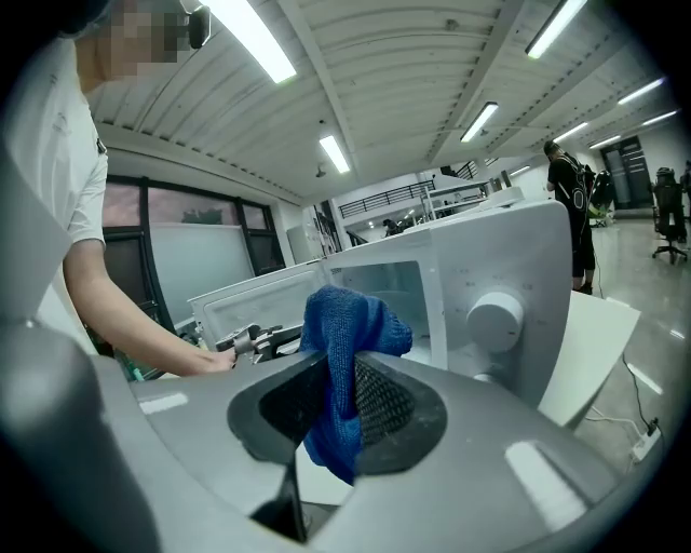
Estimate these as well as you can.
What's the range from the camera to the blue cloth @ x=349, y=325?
0.10 m
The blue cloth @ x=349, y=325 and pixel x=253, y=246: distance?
3.15 m
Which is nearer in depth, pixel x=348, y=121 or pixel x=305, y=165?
pixel x=348, y=121
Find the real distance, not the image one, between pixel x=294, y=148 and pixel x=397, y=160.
2.44 m
